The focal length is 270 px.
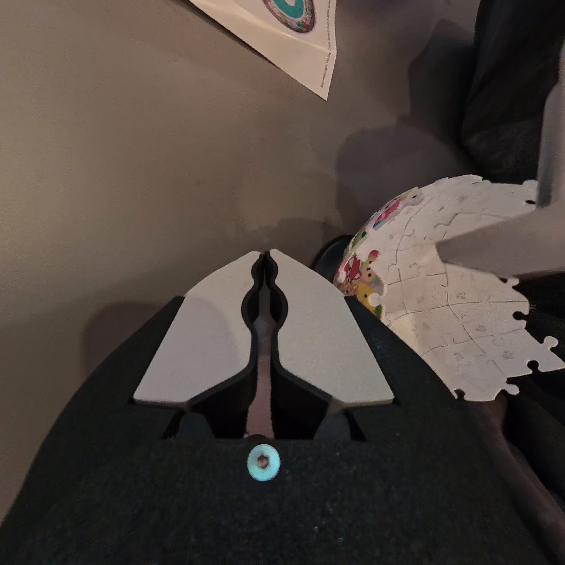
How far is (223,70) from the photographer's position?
130 mm

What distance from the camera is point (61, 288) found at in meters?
0.09

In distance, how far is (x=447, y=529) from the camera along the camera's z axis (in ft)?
0.15

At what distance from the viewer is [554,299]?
36.2cm

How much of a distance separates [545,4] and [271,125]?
0.19m

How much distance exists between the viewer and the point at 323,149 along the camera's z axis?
0.17m

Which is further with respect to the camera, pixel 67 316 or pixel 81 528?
pixel 67 316

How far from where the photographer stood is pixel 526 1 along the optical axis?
7.07 inches

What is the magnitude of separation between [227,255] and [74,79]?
89mm

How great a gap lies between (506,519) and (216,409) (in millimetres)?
58

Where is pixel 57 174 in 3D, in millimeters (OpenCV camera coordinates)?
(-82, -39, 92)

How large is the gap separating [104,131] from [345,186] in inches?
5.63

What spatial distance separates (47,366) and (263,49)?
18.0cm

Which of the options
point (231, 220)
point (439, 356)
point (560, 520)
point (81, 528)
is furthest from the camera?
point (560, 520)

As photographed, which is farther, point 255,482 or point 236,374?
point 236,374

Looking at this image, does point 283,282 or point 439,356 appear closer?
point 283,282

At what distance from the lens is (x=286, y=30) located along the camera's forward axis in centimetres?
15.0

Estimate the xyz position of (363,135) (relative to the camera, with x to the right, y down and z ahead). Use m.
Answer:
(0.058, -0.109, 0.199)

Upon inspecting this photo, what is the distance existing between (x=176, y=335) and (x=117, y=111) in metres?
0.09

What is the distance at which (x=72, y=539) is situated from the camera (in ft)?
0.13

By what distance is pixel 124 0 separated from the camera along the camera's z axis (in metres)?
0.10

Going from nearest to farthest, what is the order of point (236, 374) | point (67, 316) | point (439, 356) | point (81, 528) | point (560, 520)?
point (81, 528) → point (236, 374) → point (67, 316) → point (439, 356) → point (560, 520)

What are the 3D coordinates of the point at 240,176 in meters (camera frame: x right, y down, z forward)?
(-0.023, -0.056, 0.138)
